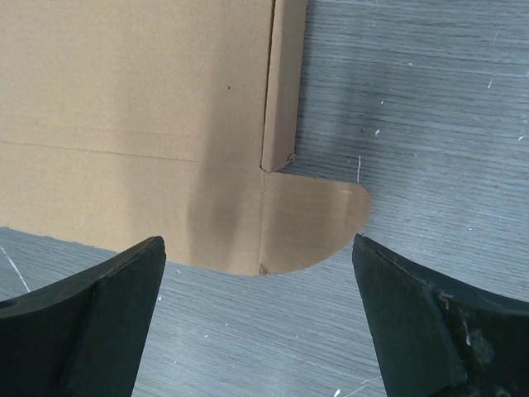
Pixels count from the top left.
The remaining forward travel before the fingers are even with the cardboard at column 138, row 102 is 6 centimetres.
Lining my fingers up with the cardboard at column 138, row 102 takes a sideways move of 6 centimetres left.
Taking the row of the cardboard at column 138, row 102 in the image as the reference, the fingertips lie below it.
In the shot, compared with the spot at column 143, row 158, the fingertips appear lower.
